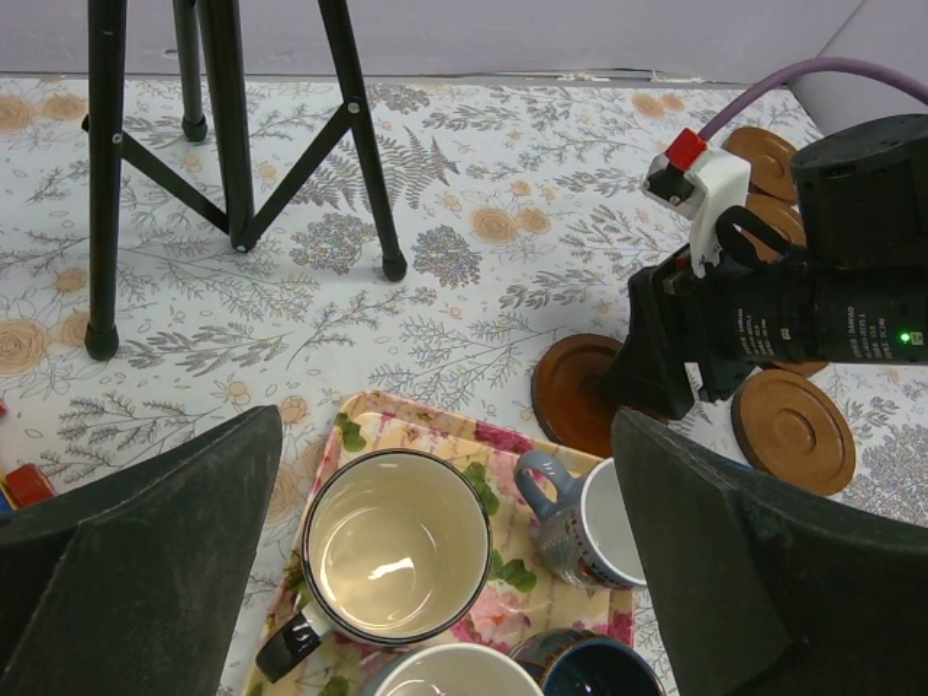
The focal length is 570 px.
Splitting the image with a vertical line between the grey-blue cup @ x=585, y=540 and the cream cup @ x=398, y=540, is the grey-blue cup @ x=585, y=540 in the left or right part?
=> right
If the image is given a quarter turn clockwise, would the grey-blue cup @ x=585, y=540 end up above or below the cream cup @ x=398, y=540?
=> below
